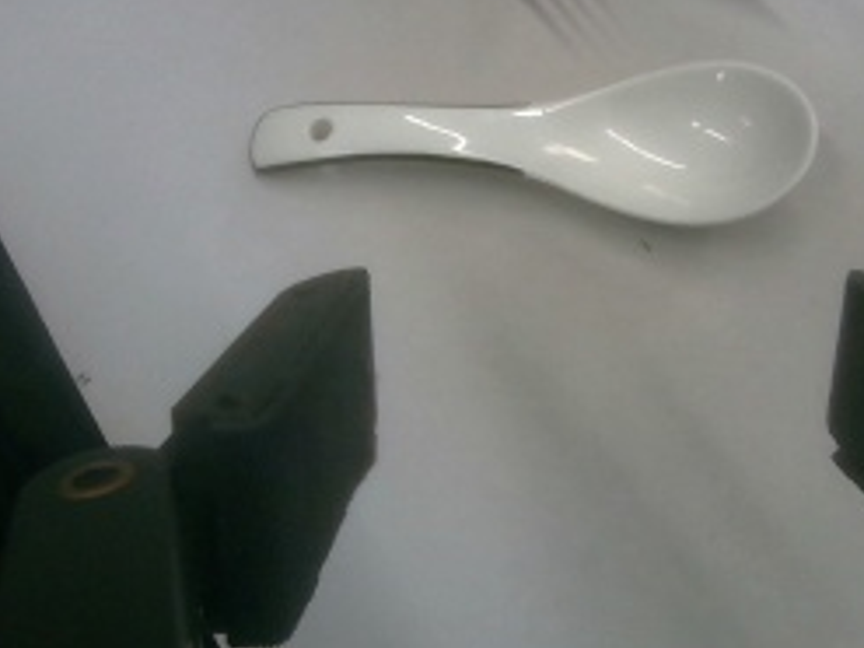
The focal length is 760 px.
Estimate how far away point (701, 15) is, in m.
0.210
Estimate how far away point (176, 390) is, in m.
0.173
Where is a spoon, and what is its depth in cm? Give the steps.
Pixel: (680, 145)
Edges: (253, 143), (816, 143)
Size in the image = 816 − 253 = 563 px
Actual size ≈ 13.6 cm
Depth = focal length × actual size / size in the image = 760 × 13.6 / 563 = 18.4 cm
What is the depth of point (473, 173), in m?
0.193
